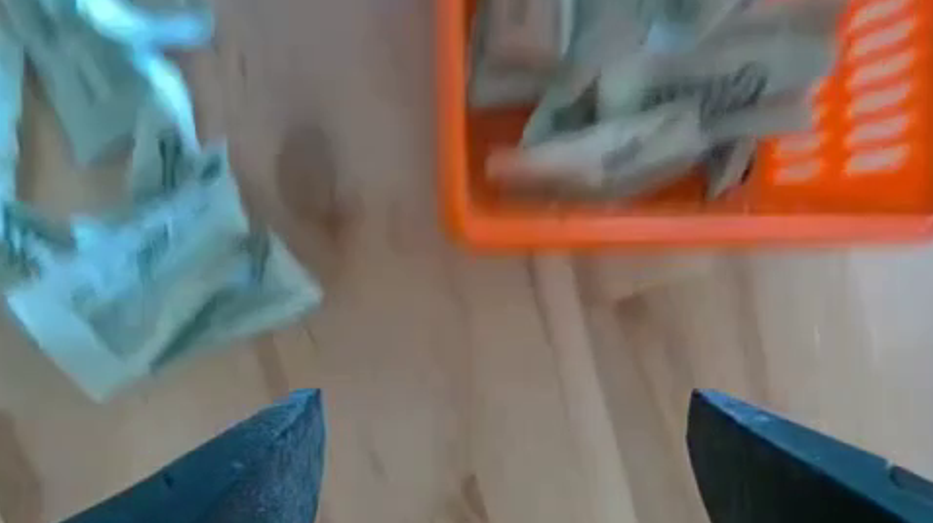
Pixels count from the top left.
**Question:** how to center the jaws on the orange tray seen at (855,184)? left or right, up or down, how much
Options: 0.090 m to the left, then 0.029 m down | 0.090 m to the right, then 0.029 m up | 0.090 m to the left, then 0.029 m up | 0.090 m to the right, then 0.029 m down
**Answer:** 0.090 m to the right, then 0.029 m up

**Question:** How much more forward travel do the fingers need to be level with the orange tray seen at (855,184)?
Options: 0.062 m | 0.170 m | 0.282 m | 0.102 m
**Answer:** 0.062 m

